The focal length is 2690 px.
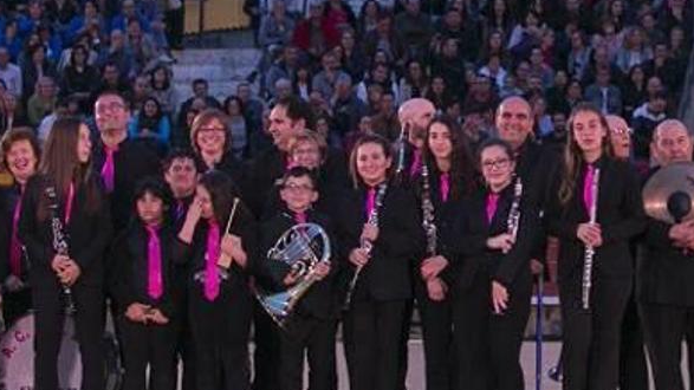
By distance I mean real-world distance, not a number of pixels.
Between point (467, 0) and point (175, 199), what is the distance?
47.6 ft

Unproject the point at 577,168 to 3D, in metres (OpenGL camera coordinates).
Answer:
(1.31, 0.15, -15.35)

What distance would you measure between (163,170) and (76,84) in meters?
12.3

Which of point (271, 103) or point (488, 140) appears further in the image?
point (271, 103)

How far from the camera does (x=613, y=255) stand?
50.1 feet

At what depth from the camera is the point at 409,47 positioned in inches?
1143

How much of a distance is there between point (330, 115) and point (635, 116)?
11.0ft

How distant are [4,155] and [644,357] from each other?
3973 millimetres

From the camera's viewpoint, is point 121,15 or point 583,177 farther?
point 121,15

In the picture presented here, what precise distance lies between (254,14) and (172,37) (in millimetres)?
983

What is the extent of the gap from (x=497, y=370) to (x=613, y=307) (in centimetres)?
75

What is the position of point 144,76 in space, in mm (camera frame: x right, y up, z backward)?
(-2101, 1235, -27958)

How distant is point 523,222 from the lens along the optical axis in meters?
15.2

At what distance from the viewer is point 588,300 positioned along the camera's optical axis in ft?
50.0

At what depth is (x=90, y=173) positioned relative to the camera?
15493 millimetres

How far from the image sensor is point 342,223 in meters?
15.5

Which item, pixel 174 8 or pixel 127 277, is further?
pixel 174 8

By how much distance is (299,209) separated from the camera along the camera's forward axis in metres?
15.4

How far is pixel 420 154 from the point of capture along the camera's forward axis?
15621 millimetres

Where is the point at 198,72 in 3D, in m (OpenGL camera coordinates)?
(-1.71, 1.41, -30.95)

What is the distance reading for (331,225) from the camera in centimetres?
1547
